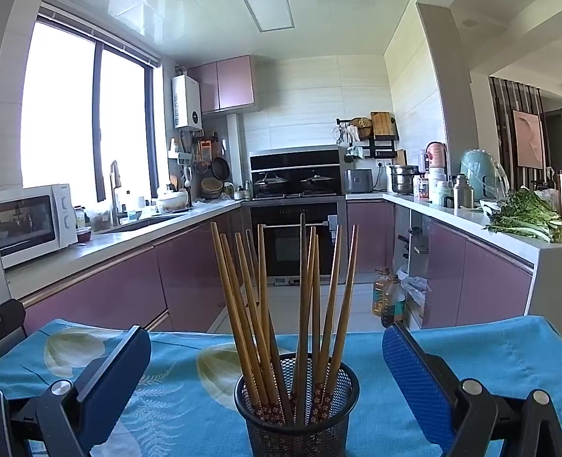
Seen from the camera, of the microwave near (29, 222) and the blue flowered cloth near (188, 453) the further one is the microwave.
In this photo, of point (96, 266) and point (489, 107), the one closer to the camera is point (96, 266).
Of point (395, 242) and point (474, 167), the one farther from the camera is point (395, 242).
